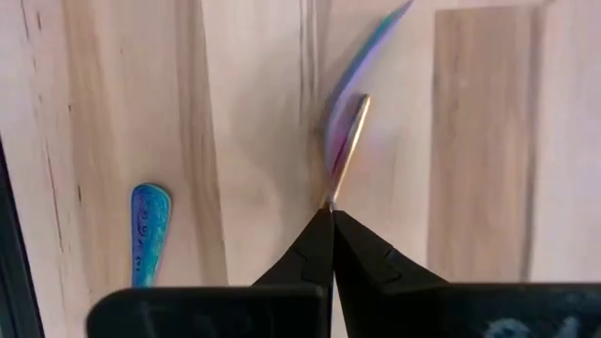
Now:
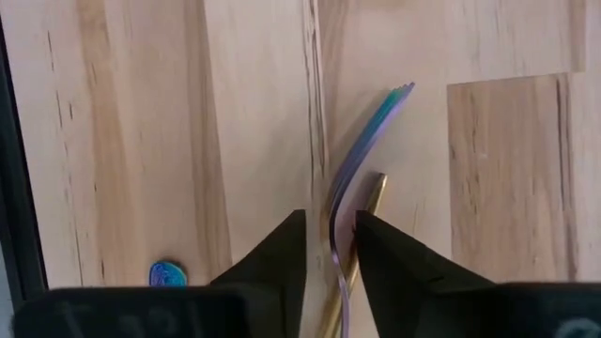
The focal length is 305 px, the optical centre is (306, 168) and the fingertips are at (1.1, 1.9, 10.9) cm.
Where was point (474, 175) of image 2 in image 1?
[454, 101]
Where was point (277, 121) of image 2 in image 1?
[268, 46]
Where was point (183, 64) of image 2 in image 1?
out of view
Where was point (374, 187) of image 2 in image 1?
[359, 106]
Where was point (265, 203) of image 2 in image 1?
[253, 129]
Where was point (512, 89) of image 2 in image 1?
[494, 17]
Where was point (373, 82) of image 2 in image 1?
[366, 6]
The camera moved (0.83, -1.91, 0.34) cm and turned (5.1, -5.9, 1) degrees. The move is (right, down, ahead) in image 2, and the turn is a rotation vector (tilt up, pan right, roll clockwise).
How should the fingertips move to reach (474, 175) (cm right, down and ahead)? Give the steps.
In image 1: (454, 101)
Lens distortion: small
Without the rotation = (454, 101) rotated by (-5.1, 5.9, -1) degrees = (491, 123)
Disparity in y = 123 - 175 = -52 px
Pixels from centre = 123 - 168 = -45 px
Depth = (focal length × move down - pixels from centre × move ahead) / disparity = (305 × (-1.91) - (-45) × 0.34) / (-52) = (-582.55 - (-15.3)) / (-52) = -567.25 / (-52) = 10.9 cm
Right of the camera = (x - centre x) × depth / focal length = (474 - 306) × 10.9 / 305 = 6.0 cm
Down from the camera = (y - centre y) × depth / focal length = (175 - 168) × 10.9 / 305 = 0.3 cm
Offset = (right, down, depth) - fingertips = (6.0, 0.3, 10.9) - (1.1, 1.9, 10.9) = (4.9, -1.6, 0.0) cm
If I closed now, would that point be between the fingertips? maybe
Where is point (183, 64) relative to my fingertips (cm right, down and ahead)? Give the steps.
In image 1: out of view, so can't triangulate
Estimated depth ≈ 12.1 cm
Right of the camera = (x - centre x) × depth / focal length = (183 - 306) × 12.1 / 305 = -4.9 cm
Down from the camera = (y - centre y) × depth / focal length = (64 - 168) × 12.1 / 305 = -4.1 cm
Offset = (right, down, depth) - fingertips = (-4.9, -4.1, 12.1) - (1.1, 1.9, 10.9) = (-6.0, -6.0, 1.2) cm
If I closed now, would that point be between the fingertips? no
